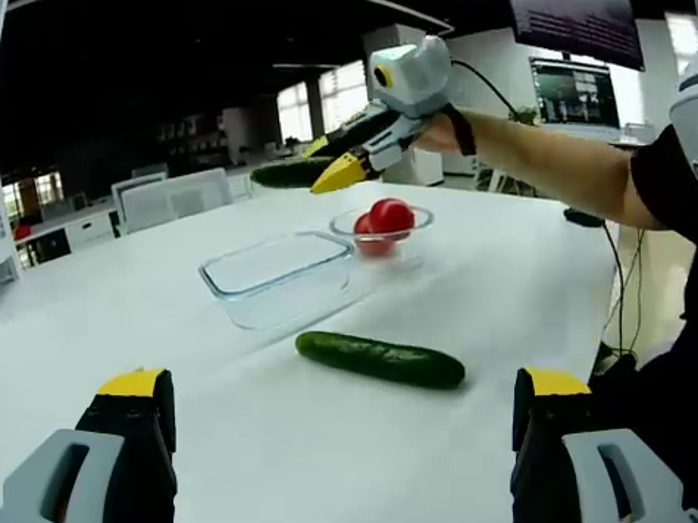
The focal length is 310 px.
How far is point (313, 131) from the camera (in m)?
4.966
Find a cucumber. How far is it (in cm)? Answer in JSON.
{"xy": [388, 362], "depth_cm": 23.5}
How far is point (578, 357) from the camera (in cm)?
20.5
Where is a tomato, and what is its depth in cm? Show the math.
Location: (388, 216)
Opposite edges: (369, 215), (413, 215)
Size in the image = 413 - 369 = 44 px
Physical size ≈ 6.4 cm
Distance from the camera = focal length × physical size / size in the image = 310 × 6.4 / 44 = 45.1 cm
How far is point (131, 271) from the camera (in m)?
0.576
